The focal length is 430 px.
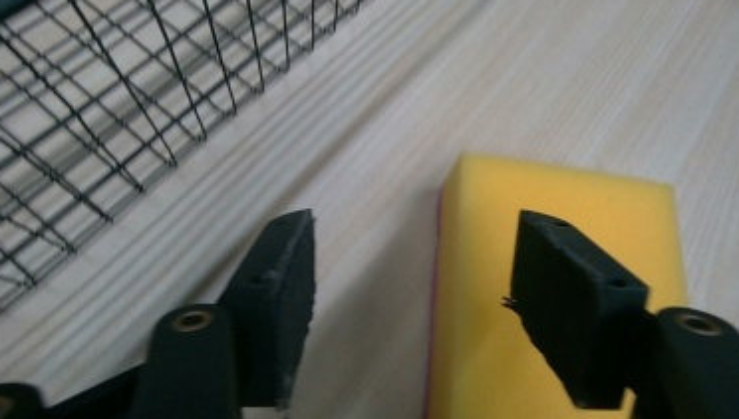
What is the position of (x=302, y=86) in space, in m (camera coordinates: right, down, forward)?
(-0.025, -0.046, 0.163)

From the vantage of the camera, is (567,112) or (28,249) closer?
(28,249)

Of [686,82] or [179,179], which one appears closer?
[179,179]

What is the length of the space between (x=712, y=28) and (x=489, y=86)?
0.126 meters

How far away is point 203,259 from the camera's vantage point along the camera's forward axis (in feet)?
0.451

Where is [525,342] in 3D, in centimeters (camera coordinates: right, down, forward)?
(4.0, 3.4, 10.9)

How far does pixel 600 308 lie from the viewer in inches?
2.63

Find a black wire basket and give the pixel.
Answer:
[106,106]

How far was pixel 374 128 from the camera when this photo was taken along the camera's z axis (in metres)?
0.161

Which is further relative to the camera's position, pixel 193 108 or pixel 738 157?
pixel 738 157

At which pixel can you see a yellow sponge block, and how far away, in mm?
[575,199], 130 mm

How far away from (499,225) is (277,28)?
0.376 feet

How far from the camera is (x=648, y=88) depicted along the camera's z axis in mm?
187

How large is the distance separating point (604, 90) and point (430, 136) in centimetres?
8.4

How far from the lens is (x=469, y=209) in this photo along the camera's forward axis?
0.125 metres

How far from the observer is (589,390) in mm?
70

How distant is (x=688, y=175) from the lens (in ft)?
0.572

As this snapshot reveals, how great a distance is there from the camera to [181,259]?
0.137 meters

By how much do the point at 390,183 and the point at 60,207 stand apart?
10.7 centimetres
